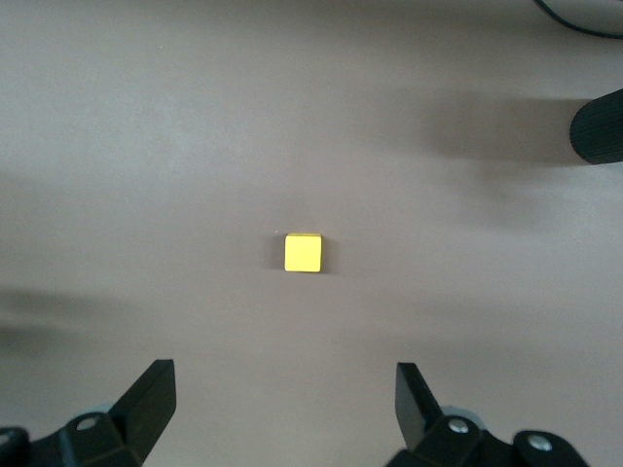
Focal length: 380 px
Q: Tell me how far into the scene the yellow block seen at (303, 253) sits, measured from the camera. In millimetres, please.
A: 528
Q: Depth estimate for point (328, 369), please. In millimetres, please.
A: 593
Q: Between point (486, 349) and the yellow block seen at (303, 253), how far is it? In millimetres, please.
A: 329
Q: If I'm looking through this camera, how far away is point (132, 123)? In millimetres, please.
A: 563
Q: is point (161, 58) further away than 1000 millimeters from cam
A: no
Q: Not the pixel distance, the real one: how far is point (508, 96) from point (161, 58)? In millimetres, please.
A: 516
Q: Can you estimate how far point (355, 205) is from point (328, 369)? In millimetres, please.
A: 260
